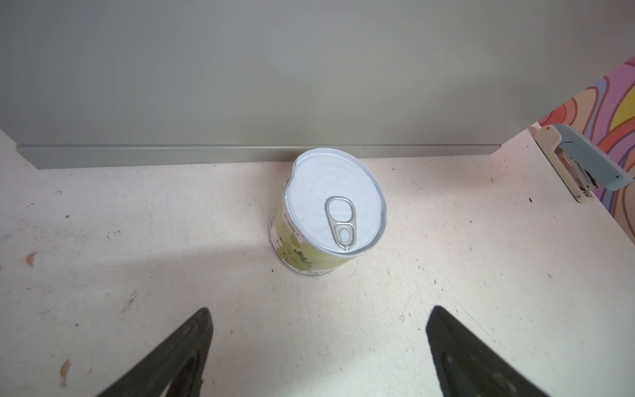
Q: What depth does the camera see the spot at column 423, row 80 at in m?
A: 0.182 metres
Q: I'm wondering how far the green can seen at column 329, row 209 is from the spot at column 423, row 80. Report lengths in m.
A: 0.130 metres
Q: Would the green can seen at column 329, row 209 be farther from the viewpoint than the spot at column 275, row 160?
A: Nope
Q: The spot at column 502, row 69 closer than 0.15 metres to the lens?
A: Nope
